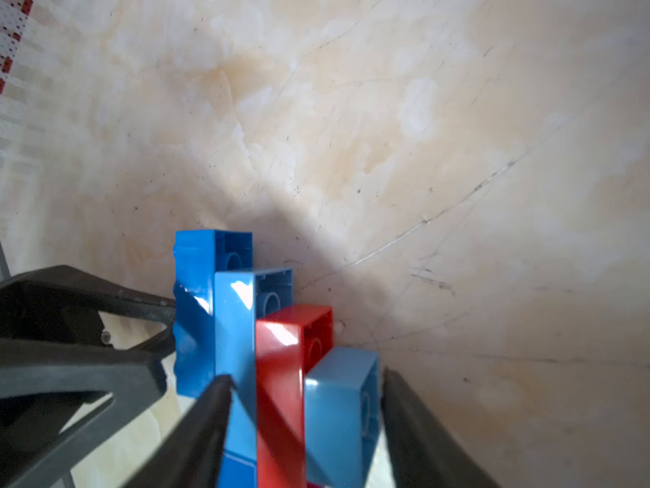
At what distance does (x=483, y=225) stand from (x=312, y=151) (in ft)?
0.26

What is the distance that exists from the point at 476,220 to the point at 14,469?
181 mm

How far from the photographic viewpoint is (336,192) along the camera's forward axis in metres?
0.13

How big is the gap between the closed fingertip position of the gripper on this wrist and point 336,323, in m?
0.04

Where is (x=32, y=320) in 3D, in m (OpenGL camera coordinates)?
(-0.137, -0.033, -0.116)

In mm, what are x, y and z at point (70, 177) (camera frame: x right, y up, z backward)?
(-233, 56, -229)

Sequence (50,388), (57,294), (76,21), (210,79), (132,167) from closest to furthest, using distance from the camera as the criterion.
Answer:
(50,388) < (57,294) < (210,79) < (132,167) < (76,21)

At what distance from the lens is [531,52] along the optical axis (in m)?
0.10

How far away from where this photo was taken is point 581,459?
0.300 feet

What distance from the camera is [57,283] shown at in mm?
117

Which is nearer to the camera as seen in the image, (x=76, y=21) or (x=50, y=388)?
(x=50, y=388)

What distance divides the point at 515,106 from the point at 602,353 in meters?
0.08

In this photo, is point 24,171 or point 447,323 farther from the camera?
point 24,171

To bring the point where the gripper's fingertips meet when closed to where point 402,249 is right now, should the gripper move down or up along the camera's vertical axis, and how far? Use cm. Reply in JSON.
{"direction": "up", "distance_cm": 4.7}

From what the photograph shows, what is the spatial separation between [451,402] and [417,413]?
38mm

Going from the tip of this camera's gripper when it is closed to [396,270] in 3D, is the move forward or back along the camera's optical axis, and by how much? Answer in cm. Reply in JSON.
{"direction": "forward", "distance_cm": 2.0}

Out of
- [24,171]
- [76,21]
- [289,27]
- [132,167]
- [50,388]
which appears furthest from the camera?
[24,171]

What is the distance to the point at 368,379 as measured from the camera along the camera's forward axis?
100mm

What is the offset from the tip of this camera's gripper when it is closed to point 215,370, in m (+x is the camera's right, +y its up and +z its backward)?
(-0.035, 0.004, -0.006)

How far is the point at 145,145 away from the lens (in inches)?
7.40

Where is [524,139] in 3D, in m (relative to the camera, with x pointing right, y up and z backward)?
(0.069, 0.034, -0.102)

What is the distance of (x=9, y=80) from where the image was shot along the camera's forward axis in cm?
30.9

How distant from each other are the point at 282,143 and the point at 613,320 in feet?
0.46

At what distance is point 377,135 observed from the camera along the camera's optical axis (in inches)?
4.80

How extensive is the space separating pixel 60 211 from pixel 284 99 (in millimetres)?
245

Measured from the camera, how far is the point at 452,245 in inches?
4.27
